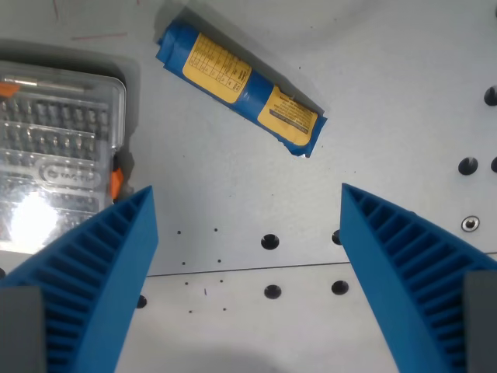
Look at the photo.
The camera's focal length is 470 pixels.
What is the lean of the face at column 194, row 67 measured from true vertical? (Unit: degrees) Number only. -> 73
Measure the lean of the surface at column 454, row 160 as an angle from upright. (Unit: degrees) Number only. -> 90
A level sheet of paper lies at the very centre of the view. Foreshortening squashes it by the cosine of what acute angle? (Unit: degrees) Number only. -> 24
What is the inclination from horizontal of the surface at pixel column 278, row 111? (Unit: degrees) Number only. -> 8
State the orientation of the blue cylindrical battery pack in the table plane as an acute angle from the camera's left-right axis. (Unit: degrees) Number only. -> 34
